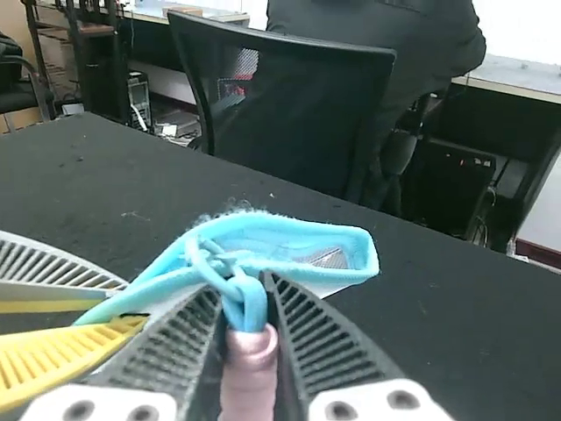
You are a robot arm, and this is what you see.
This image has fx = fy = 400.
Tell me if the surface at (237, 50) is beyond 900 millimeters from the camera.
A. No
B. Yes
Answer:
A
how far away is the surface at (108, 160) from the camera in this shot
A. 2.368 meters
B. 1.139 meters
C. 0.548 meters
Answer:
C
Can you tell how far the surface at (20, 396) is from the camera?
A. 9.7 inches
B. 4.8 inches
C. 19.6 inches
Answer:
B
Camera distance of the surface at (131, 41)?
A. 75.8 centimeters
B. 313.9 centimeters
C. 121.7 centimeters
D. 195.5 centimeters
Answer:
D
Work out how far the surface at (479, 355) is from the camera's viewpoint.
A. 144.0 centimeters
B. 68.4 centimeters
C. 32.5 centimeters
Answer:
C
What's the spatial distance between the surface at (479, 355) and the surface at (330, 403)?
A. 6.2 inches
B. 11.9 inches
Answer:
B
